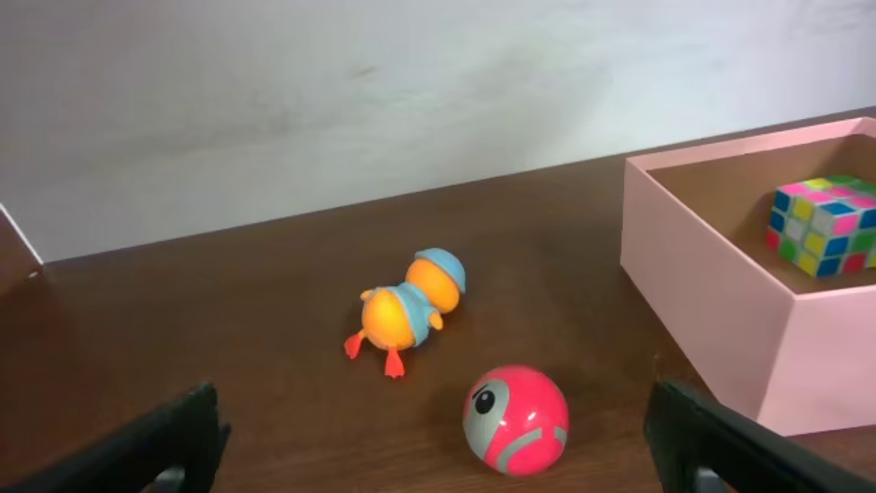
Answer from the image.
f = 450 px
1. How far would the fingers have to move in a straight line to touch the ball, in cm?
14.5
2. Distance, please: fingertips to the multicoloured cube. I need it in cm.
36.5
